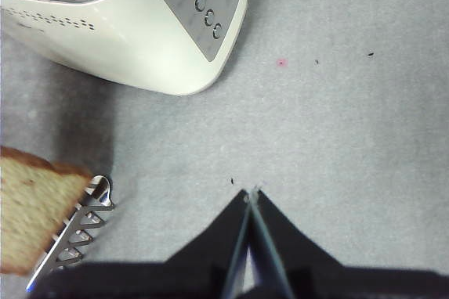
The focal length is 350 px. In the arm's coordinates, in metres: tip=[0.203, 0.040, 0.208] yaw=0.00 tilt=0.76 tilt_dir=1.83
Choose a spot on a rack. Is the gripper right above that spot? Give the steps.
Rack: pixel (79, 234)
Spot straight below the gripper: (306, 233)
Error right in the picture ≈ -0.225 m
Error up in the picture ≈ -0.001 m
Picture right, in the arm's axes = (cos(yaw), sin(yaw)) = (cos(0.00), sin(0.00)) = (1.000, 0.000)
Picture up, in the arm's axes = (-sin(yaw), cos(yaw)) = (0.000, 1.000)
Move = error right * picture right + error up * picture up = -0.225 * (1.000, 0.000) + (-0.001) * (0.000, 1.000) = (-0.225, -0.001) m
Goal = tip + move = (0.203, 0.040) + (-0.225, -0.001) = (-0.022, 0.039) m
Distance to move = sqrt((-0.225)^2 + (-0.001)^2) = 0.225 m
Lined up (within 0.02 m)? 0.225 >= 0.02, so no
